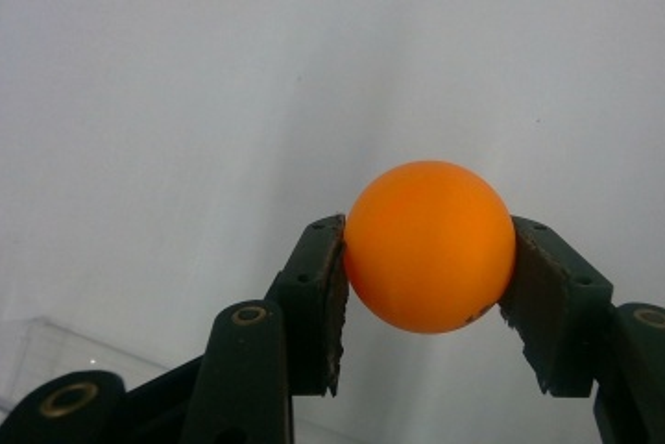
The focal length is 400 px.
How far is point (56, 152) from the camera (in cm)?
24.8
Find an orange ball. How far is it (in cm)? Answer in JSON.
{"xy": [429, 232], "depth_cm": 7.5}
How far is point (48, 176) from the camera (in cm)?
24.6
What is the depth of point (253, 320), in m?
0.065
